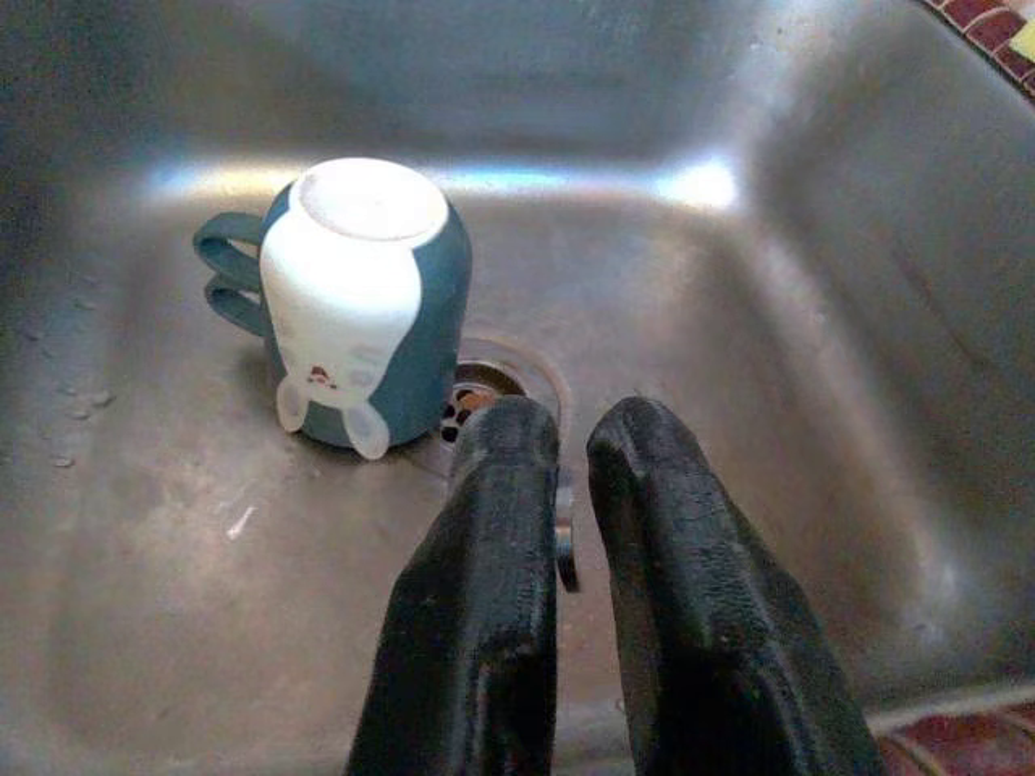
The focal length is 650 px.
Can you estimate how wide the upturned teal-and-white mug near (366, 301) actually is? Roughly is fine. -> 9 cm.
